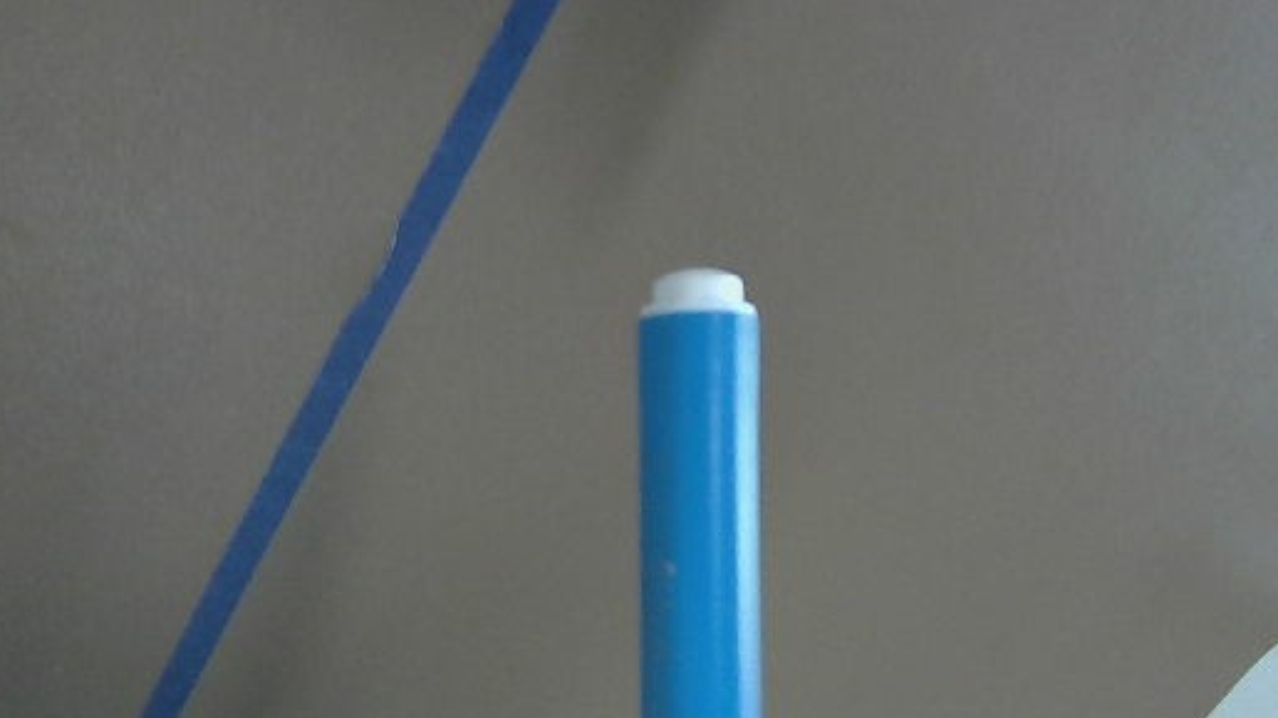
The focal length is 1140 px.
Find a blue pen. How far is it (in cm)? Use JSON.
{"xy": [702, 325], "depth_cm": 12.5}
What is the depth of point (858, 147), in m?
0.309
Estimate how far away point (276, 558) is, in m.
0.319
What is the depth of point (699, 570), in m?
0.125
